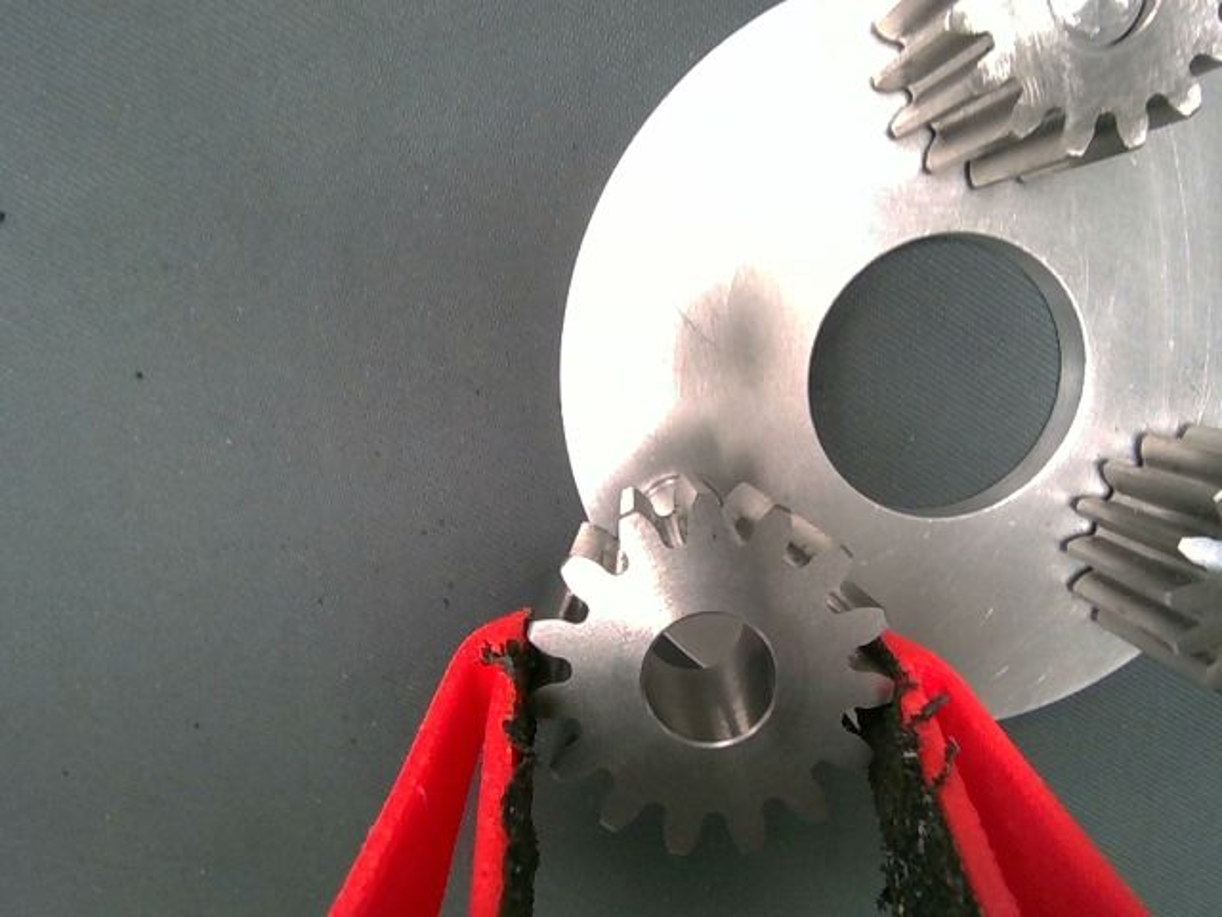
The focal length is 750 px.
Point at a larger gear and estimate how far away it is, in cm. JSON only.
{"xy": [1028, 86], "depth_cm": 10.0}
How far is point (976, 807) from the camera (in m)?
0.071
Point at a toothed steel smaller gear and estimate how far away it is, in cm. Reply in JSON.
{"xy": [718, 658], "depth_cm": 9.6}
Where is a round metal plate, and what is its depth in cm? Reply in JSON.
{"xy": [760, 186], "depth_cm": 12.6}
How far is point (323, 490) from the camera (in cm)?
14.0
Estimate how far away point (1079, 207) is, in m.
0.130
